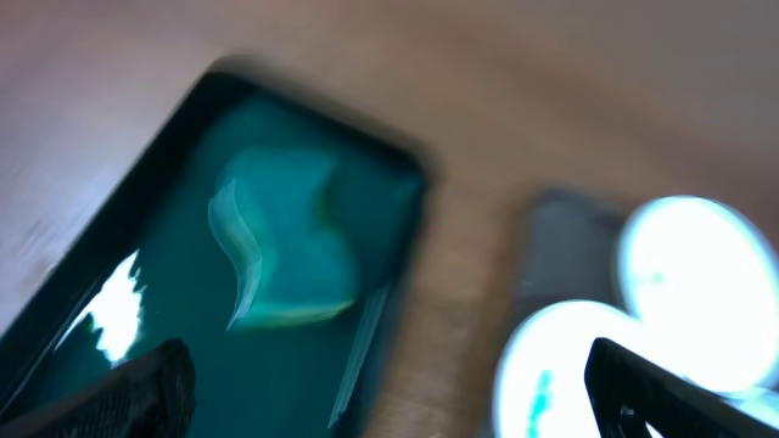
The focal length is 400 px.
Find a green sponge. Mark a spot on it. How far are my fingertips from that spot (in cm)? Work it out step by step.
Where the fingertips would meet: at (387, 360), depth ≈ 9.5 cm
Green sponge: at (287, 250), depth ≈ 28.0 cm
Forward = object depth − fingertip depth = 28.0 − 9.5 = 18.5 cm
Right of the fingertips ≈ -7.2 cm
Down from the fingertips ≈ -1.3 cm
Distance = √(forward² + right² + down²) = √(18.5² + (-7.2)² + (-1.3)²) = 19.9 cm
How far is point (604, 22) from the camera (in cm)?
47.3
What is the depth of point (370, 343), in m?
0.278
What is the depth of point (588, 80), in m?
0.477
